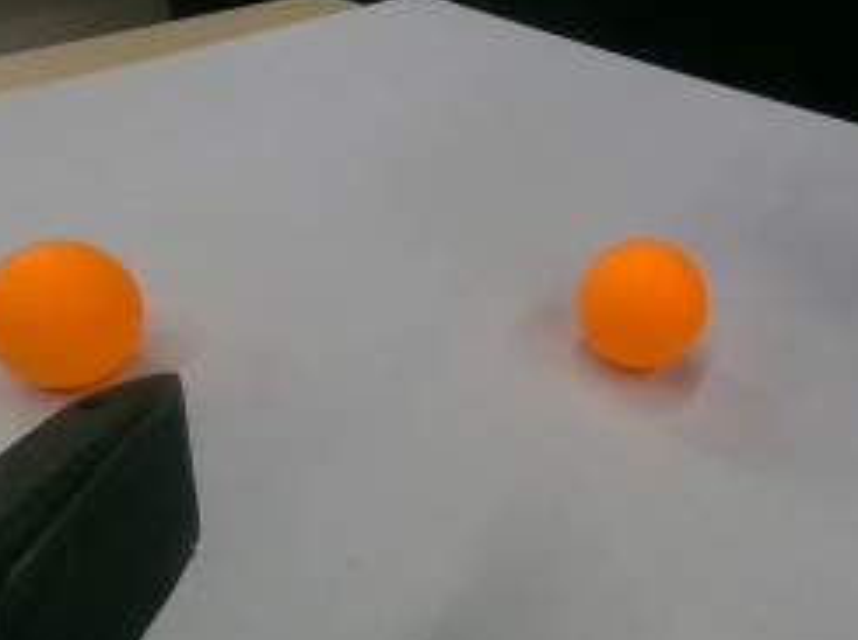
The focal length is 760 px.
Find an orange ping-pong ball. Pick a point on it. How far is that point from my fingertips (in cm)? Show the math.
Where the fingertips would meet: pixel (538, 404), depth ≈ 11.4 cm
Orange ping-pong ball: pixel (57, 295), depth ≈ 19.1 cm
Ahead = object depth - fingertip depth = 19.1 - 11.4 = 7.7 cm
Right of the fingertips ≈ -11.5 cm
Down from the fingertips ≈ -2.2 cm
Total distance = sqrt(ahead^2 + right^2 + down^2) = sqrt(7.7^2 + (-11.5)^2 + (-2.2)^2) = 14.0 cm
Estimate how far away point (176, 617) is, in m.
0.162
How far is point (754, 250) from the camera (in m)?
0.317
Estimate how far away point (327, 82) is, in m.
0.404
